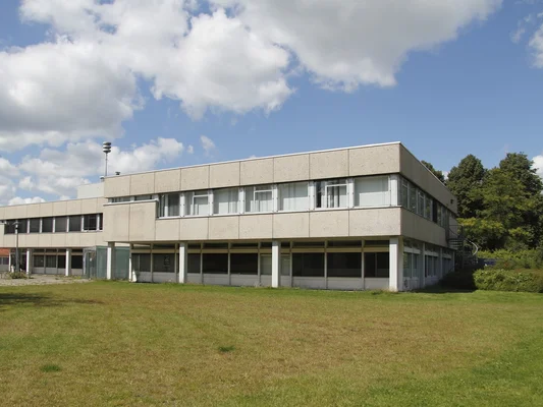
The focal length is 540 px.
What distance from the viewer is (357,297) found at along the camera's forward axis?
26.7 meters

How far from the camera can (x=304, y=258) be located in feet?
111

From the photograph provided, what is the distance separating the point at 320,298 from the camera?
25.8 metres

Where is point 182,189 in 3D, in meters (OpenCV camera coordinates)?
(-6.19, -0.96, 37.70)

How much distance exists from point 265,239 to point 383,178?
336 inches

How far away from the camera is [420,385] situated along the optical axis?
8761 mm

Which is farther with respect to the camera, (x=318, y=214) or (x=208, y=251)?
(x=208, y=251)

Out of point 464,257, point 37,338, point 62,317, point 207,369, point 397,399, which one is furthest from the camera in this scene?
point 464,257

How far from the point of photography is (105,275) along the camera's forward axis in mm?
44777

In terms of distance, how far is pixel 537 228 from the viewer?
6590cm

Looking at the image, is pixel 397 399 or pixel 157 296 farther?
pixel 157 296

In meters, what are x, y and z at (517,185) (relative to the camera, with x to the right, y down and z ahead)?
(27.89, -2.02, 61.87)

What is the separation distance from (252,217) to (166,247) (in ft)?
32.2

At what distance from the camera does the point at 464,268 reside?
47870 mm

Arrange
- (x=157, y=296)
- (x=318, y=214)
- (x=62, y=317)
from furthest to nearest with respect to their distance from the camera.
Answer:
(x=318, y=214)
(x=157, y=296)
(x=62, y=317)

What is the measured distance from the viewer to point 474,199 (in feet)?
223

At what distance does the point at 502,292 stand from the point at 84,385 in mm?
29327

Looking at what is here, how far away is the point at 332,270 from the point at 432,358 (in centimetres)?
2165

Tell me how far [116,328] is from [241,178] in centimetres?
2118

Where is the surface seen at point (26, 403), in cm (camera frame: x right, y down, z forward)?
(-334, 273, 734)

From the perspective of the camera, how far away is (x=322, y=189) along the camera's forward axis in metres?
31.8

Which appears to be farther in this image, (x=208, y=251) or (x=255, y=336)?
(x=208, y=251)

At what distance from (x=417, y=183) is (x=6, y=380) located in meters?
28.8
